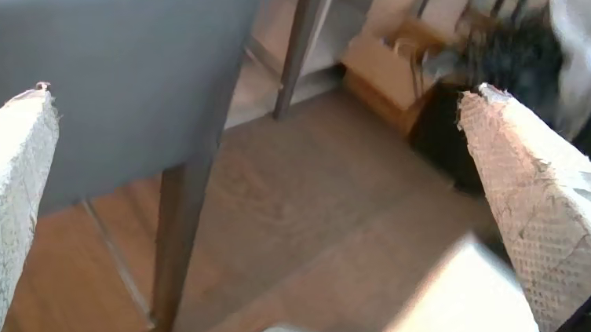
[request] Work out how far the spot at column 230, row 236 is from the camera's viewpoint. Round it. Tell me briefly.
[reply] The z-distance from the camera to the spot at column 230, row 236 is 1.2 metres.
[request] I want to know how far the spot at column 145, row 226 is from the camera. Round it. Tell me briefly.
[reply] The camera sees the spot at column 145, row 226 at a depth of 1.1 metres.
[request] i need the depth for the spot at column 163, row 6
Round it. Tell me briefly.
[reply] The spot at column 163, row 6 has a depth from the camera of 0.4 metres.
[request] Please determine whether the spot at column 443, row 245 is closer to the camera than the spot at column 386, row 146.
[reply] Yes
